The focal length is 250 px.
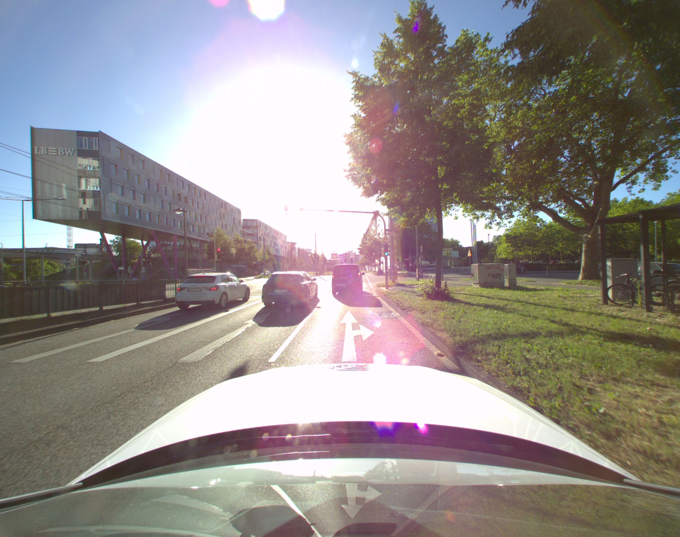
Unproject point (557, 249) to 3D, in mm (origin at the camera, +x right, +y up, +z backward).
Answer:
(46098, 3822, -55256)

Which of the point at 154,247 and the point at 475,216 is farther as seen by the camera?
the point at 154,247

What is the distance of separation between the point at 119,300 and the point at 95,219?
54272 mm

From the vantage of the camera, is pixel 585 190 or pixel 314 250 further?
pixel 314 250

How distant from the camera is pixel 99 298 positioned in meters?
8.26

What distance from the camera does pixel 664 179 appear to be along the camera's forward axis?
1759cm

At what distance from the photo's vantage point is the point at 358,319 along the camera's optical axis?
7.47 meters

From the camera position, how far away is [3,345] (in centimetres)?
535

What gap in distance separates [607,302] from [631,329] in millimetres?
4098

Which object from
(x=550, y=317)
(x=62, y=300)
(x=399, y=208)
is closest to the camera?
(x=550, y=317)

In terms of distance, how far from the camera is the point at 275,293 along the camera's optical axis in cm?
934

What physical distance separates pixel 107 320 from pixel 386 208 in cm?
1136

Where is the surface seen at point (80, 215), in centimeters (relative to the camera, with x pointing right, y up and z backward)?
(-4801, 916, -4620)

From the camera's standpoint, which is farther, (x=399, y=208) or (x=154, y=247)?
(x=154, y=247)

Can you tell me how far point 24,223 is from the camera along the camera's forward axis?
25613 mm

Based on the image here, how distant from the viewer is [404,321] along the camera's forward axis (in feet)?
23.9

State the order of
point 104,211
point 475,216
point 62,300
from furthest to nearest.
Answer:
point 104,211 → point 475,216 → point 62,300

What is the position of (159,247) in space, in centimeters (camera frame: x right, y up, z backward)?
(-4428, 471, -6088)

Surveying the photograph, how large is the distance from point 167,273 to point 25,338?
79.1 meters

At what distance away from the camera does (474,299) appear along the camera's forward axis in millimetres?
10155

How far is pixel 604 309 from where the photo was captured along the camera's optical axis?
23.8ft

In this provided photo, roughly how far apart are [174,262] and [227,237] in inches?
578

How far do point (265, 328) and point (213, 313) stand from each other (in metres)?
3.33
